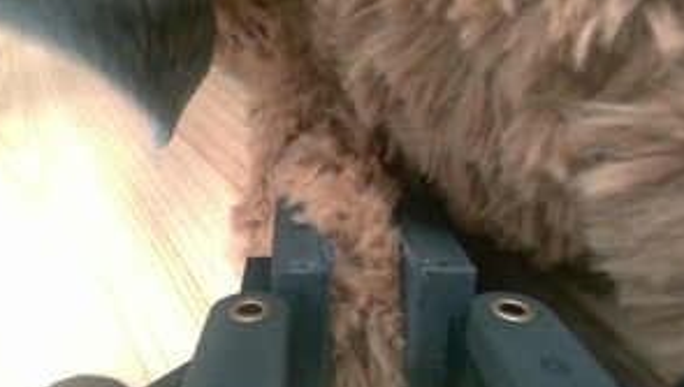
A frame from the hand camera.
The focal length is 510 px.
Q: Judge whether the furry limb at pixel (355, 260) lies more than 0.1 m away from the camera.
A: no
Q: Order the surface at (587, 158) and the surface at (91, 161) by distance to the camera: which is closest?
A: the surface at (587, 158)
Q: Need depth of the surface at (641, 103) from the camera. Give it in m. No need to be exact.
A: 0.07 m
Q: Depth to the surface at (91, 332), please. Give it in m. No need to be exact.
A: 0.14 m
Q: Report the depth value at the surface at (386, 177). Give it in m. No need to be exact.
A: 0.09 m
